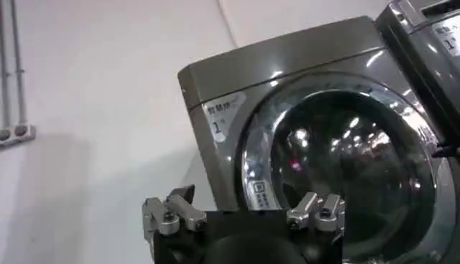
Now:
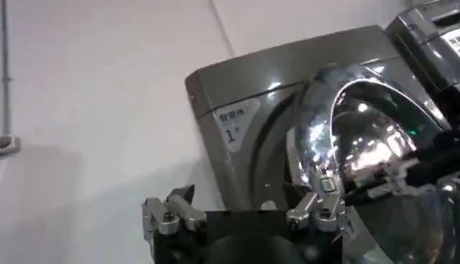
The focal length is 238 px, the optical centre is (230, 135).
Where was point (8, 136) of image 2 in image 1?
[24, 125]
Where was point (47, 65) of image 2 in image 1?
[56, 57]
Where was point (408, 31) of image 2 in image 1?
[397, 21]
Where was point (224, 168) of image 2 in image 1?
[211, 156]
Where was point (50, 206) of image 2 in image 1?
[64, 189]
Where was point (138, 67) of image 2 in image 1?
[141, 56]
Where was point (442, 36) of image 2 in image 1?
[429, 27]
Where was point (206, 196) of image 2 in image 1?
[207, 180]
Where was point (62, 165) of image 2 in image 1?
[74, 152]
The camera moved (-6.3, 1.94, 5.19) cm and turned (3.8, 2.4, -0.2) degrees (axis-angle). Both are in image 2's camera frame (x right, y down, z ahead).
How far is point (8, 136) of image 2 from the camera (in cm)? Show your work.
In image 1: (24, 125)
Lens distortion: small
Without the rotation = (24, 125) rotated by (-3.8, -2.4, 0.2) degrees = (6, 140)
Shift in y = 140 - 136 = 4 px, too small to triangulate
Estimated depth: about 130.6 cm
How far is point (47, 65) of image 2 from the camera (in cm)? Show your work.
In image 1: (56, 57)
Lens distortion: small
Without the rotation = (56, 57) rotated by (-3.8, -2.4, 0.2) degrees = (44, 71)
Shift in y = 71 - 65 = 6 px, too small to triangulate
Estimated depth: about 149.0 cm
